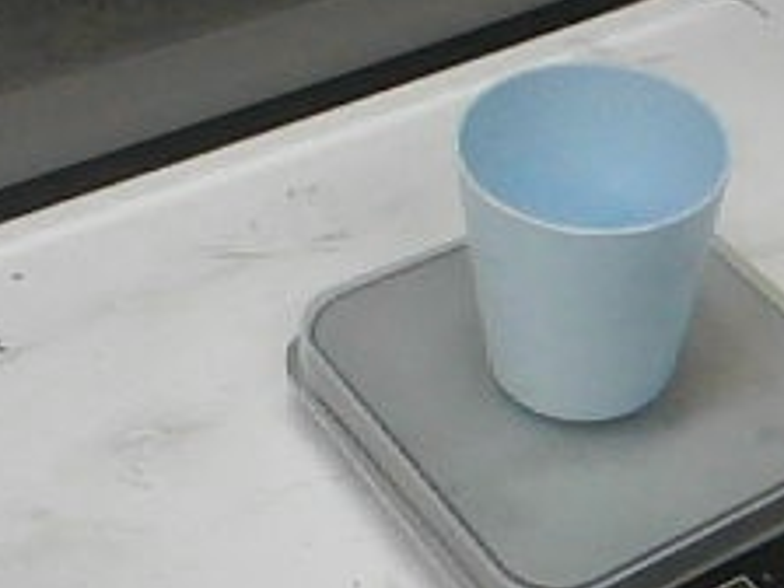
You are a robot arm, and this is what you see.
Measure longest side of the cup. Answer: 10.2cm.
Work out how far the scale is from the camera's viewpoint. Answer: 48.9cm.
what is distance of the cup to the camera Answer: 50.0cm.
